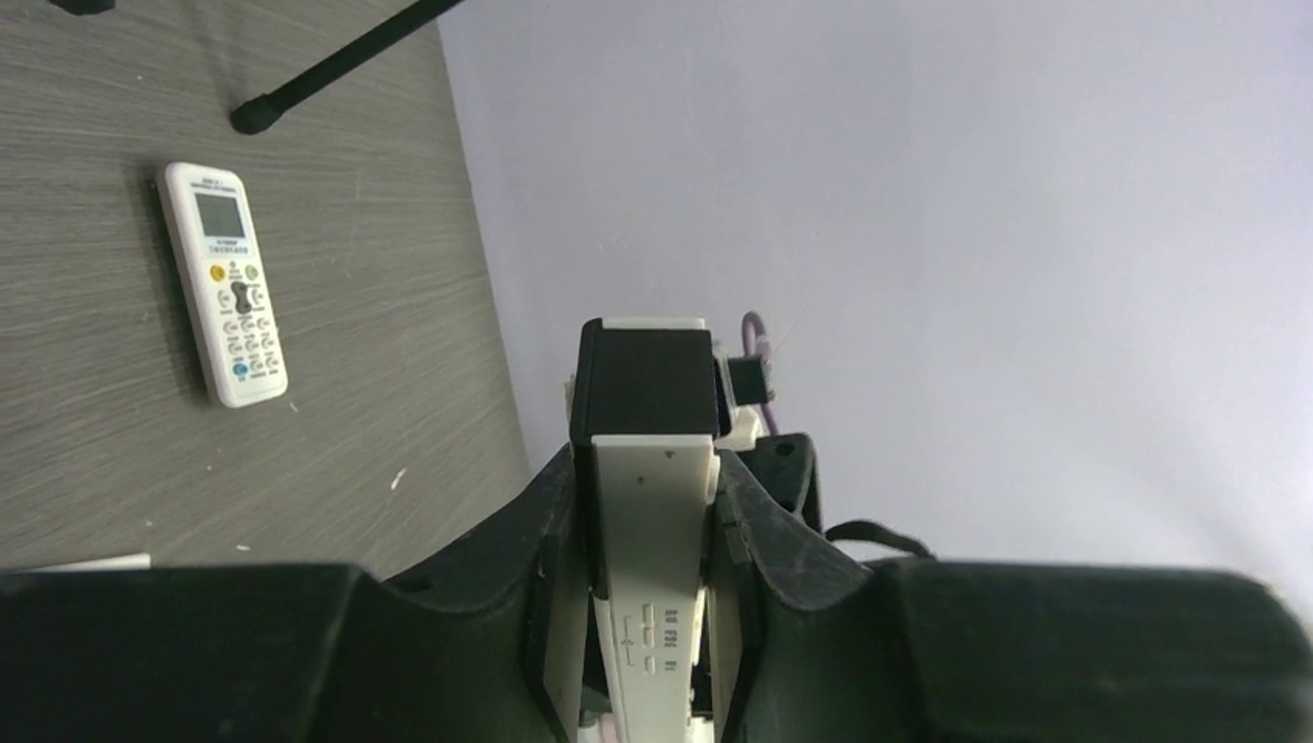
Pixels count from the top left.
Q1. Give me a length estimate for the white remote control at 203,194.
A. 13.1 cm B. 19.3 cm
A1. A

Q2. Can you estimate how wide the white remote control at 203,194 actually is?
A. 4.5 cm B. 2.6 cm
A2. A

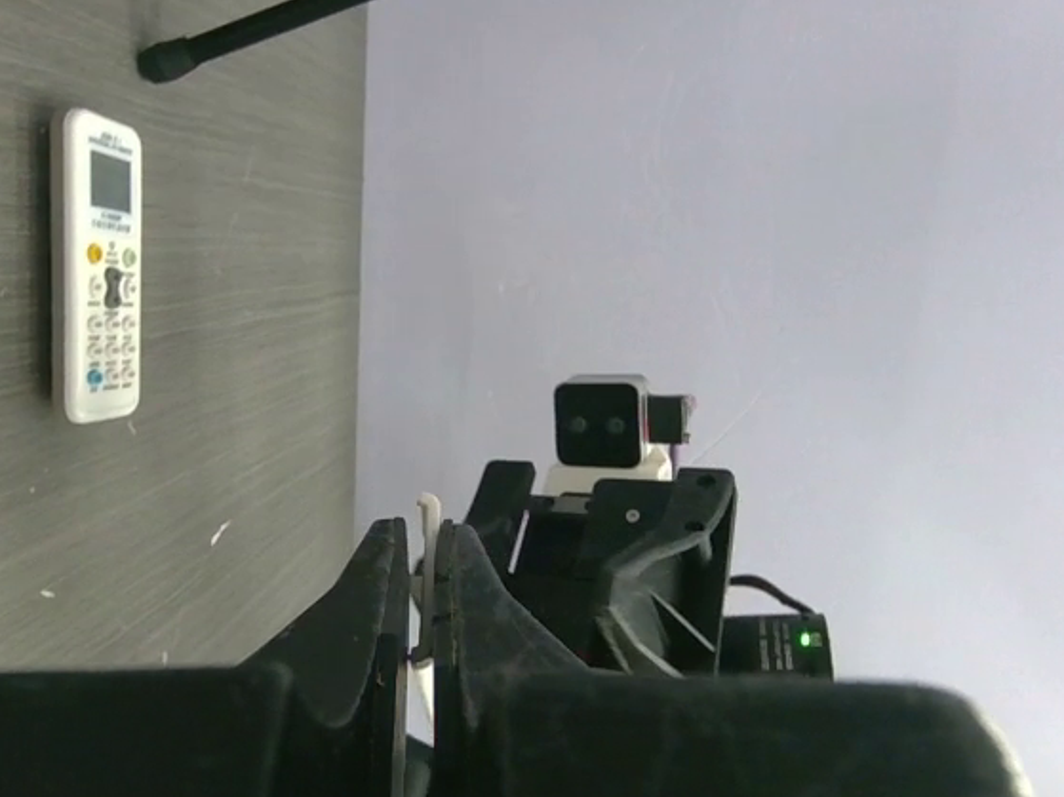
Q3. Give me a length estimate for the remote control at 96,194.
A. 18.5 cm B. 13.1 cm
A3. B

